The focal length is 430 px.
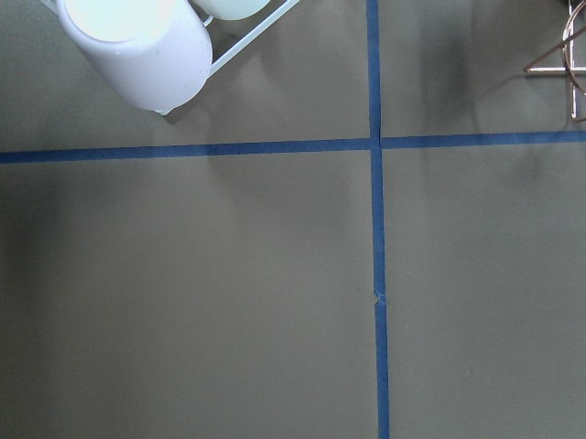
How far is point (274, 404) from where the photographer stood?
37.8 cm

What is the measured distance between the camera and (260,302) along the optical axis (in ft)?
1.23

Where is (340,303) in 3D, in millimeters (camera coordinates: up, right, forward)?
(-71, 41, 374)

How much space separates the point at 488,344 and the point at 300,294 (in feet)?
0.56

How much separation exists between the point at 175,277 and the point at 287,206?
117mm

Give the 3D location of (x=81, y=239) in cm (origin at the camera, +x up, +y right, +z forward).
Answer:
(-1.5, -18.7, 37.6)

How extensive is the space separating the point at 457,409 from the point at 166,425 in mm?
259

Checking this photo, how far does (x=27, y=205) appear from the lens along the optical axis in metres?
0.38

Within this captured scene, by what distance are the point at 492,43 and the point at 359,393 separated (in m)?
0.33

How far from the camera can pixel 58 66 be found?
0.37 metres

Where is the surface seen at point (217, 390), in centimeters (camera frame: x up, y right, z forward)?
(-15.0, -6.8, 37.8)

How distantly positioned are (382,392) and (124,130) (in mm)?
323

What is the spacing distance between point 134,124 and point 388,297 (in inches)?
10.58

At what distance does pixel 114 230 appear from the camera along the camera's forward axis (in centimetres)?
37.5

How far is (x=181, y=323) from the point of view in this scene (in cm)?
37.7

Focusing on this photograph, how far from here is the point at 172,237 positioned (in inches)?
14.73

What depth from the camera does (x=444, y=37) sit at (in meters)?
0.36

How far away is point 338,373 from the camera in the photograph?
1.233ft
